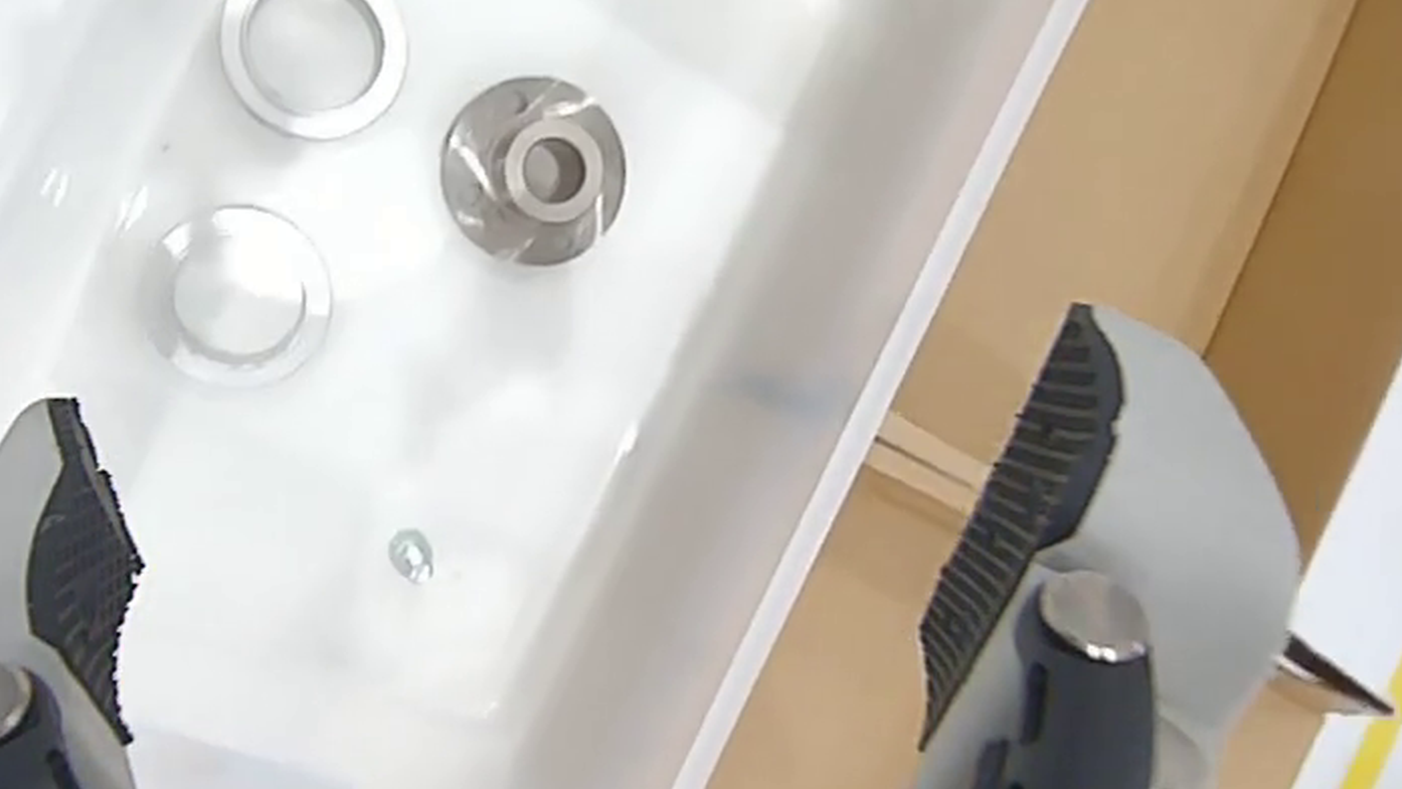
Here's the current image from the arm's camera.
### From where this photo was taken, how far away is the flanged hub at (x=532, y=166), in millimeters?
Approximately 282 millimeters

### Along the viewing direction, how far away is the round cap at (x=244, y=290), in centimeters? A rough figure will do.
Approximately 27 centimeters

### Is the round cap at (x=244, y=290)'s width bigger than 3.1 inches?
No

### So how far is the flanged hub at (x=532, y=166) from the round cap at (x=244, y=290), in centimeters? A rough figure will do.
Approximately 9 centimeters

